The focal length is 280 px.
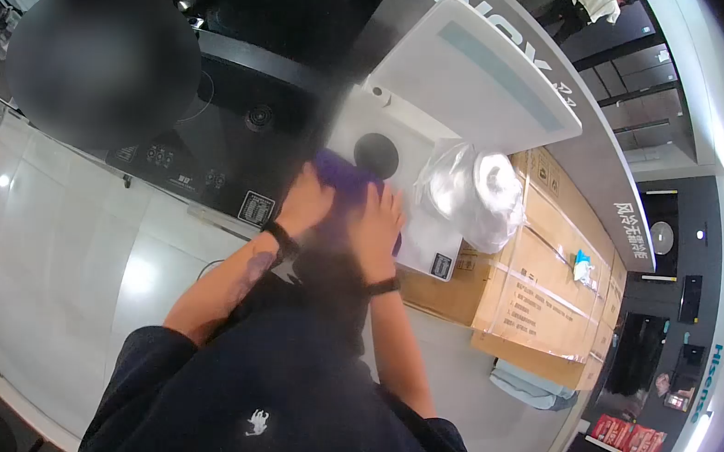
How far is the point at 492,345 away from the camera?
5.724 feet

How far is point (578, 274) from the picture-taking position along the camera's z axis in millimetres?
804

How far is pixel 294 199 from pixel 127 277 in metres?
1.28

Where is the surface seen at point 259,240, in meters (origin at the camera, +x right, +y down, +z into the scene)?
(-0.149, 0.021, 0.395)

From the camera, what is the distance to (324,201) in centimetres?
48.1

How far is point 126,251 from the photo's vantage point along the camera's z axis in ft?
3.48

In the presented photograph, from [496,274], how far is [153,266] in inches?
57.98

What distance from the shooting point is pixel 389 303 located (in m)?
0.44

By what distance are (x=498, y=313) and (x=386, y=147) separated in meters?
0.51

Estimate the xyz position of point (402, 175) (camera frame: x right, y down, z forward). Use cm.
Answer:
(8.8, -10.7, 59.7)

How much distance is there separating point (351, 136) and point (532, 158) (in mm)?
575

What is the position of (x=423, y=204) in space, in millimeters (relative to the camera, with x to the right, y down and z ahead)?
(133, -47, 604)

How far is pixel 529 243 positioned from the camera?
0.71 meters

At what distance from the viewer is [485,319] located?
0.66 meters

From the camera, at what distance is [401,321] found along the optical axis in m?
0.42

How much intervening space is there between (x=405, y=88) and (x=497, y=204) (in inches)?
11.18

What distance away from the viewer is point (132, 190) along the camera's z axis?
3.438 ft
